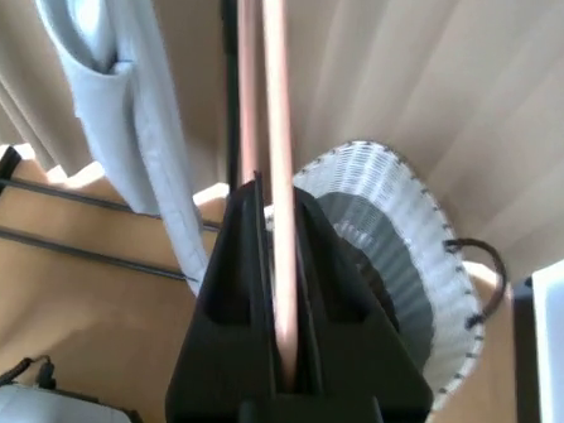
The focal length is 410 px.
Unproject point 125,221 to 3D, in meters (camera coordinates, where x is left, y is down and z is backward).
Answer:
(0.446, 0.029, -1.127)

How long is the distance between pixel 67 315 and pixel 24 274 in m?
0.172

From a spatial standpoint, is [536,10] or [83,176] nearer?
[536,10]

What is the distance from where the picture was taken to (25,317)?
0.994 m

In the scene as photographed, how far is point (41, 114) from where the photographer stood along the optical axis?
95.2 cm

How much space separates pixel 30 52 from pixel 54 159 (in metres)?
0.394

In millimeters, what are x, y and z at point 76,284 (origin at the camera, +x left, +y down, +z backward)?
(552, 197, -1044)

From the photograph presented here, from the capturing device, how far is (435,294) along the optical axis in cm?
79.8

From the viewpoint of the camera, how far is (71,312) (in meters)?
1.014

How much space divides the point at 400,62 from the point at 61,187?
96.2 centimetres

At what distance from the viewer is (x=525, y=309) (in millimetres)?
1040

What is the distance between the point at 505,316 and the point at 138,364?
931 millimetres

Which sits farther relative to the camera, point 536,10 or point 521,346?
point 521,346

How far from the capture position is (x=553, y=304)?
99.2 centimetres

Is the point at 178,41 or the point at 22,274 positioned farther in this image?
the point at 22,274

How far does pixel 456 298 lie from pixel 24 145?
46.62 inches

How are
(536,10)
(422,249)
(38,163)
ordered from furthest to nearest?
(38,163) → (422,249) → (536,10)

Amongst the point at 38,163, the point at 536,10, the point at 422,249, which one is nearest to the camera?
the point at 536,10

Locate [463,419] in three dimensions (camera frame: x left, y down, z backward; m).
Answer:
(-0.415, 0.479, -0.970)

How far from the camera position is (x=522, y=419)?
0.979 meters

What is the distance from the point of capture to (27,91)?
874 mm

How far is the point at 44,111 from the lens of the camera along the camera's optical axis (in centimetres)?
94.7

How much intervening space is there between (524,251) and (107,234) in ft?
3.471
